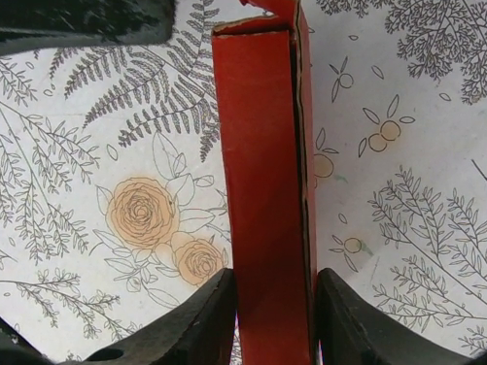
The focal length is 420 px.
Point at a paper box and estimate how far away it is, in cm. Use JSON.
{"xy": [260, 45], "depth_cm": 12.1}
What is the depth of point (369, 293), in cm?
21.6
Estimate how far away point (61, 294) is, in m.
0.244
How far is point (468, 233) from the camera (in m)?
0.203
